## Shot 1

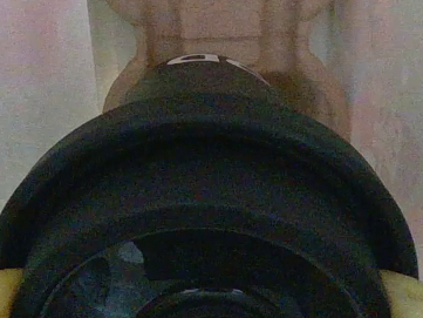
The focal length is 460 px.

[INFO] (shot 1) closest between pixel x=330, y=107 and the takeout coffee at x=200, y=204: takeout coffee at x=200, y=204
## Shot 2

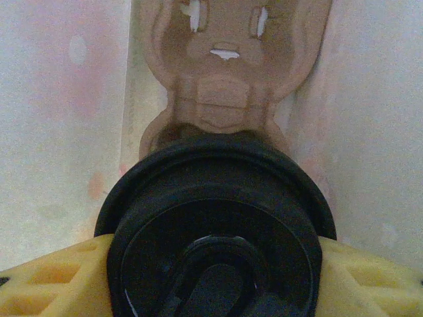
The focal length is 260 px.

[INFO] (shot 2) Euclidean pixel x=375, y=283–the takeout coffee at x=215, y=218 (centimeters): 4.7
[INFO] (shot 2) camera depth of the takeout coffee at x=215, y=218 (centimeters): 7.5
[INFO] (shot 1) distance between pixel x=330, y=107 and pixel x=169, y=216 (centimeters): 14.5
